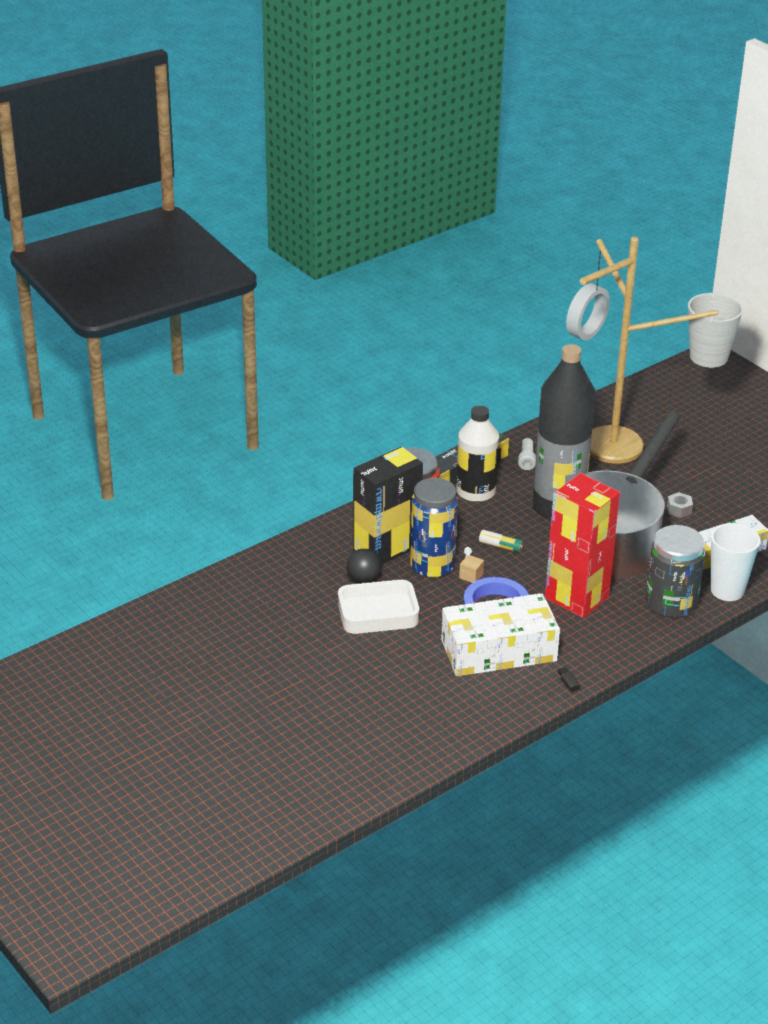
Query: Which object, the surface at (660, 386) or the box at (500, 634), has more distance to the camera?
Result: the surface at (660, 386)
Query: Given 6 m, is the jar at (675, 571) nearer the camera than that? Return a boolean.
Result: true
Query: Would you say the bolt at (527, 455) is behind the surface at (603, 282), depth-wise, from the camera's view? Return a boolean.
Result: false
